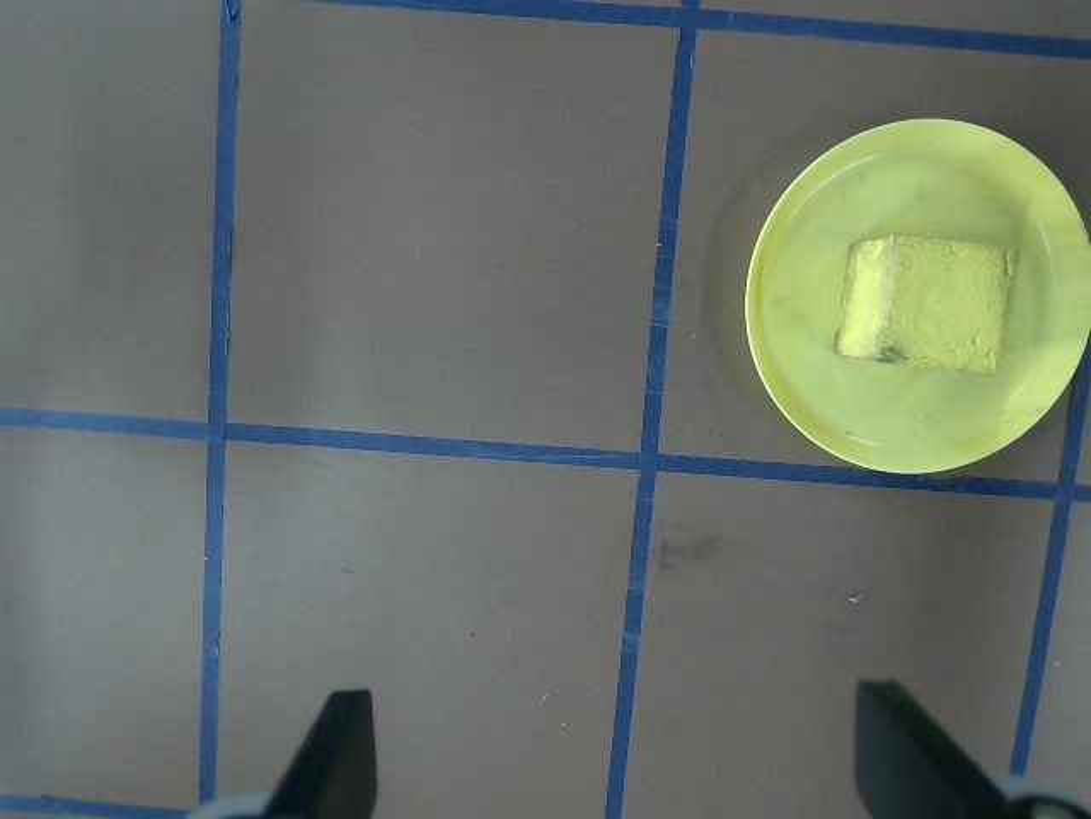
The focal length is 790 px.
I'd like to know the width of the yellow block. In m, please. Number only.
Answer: 0.080
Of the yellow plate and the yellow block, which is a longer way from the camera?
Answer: yellow plate
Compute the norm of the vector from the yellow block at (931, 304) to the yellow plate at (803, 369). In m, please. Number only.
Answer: 0.079
